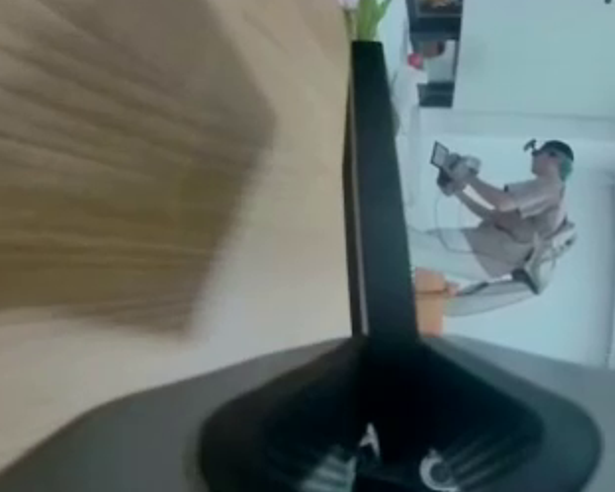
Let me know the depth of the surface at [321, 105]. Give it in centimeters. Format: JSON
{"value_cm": 23.6}
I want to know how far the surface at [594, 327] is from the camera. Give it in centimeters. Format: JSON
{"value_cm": 234.2}
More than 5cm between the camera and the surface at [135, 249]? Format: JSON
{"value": true}
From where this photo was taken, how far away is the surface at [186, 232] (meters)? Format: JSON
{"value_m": 0.124}
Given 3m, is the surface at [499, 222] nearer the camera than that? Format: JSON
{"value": true}
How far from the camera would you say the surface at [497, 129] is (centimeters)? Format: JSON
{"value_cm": 190.1}
